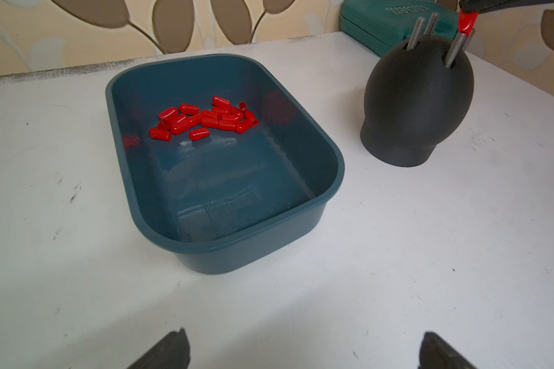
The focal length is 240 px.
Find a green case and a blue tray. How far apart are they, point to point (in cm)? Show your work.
Green case: at (378, 20), depth ≈ 47.8 cm
Blue tray: at (227, 196), depth ≈ 25.0 cm
Offset across the image ≈ 41.6 cm
Depth offset = 47.8 - 25.0 = 22.8 cm
Straight-line distance = sqrt(offset across the image^2 + depth offset^2) = sqrt(41.6^2 + 22.8^2) = 47.4 cm
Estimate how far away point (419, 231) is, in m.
0.25
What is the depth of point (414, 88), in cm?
23.9
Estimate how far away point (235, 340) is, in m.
0.18
